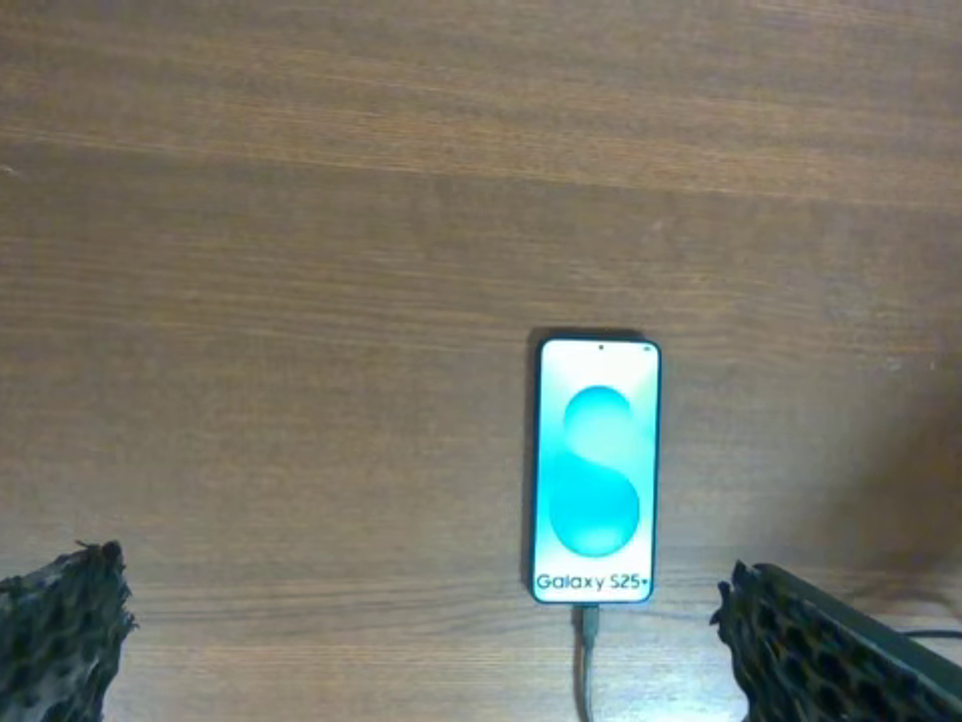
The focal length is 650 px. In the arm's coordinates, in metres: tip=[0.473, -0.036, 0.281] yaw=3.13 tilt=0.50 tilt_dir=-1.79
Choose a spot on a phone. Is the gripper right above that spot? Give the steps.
Phone: at (600, 374)
Going straight down, the gripper lands at: (380, 438)
Gap right in the picture ≈ 0.131 m
Gap up in the picture ≈ 0.039 m
Picture right, in the arm's axes = (cos(yaw), sin(yaw)) = (cos(3.13), sin(3.13)) = (-1.000, 0.012)
Picture up, in the arm's axes = (-sin(yaw), cos(yaw)) = (-0.012, -1.000)
Move = gap right × picture right + gap up × picture up = 0.131 × (-1.000, 0.012) + 0.039 × (-0.012, -1.000) = (-0.131, -0.037) m
Goal = tip + move = (0.473, -0.036) + (-0.131, -0.037) = (0.342, -0.073) m
Distance to move = √((-0.131)² + (-0.037)²) = 0.136 m
Lined up (within 0.02 m)? 0.136 ≥ 0.02, so no
